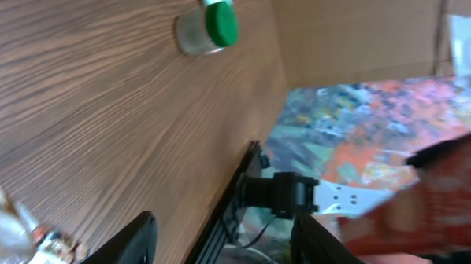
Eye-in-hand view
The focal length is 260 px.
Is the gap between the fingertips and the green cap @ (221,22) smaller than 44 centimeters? Yes.
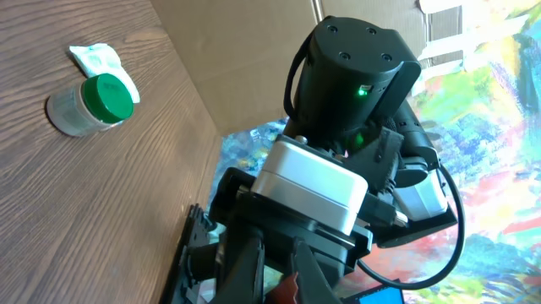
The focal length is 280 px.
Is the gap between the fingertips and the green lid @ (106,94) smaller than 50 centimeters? Yes.
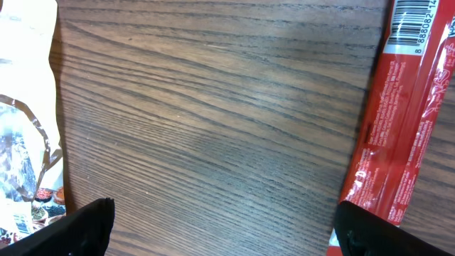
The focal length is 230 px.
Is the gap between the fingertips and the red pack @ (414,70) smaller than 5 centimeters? No.
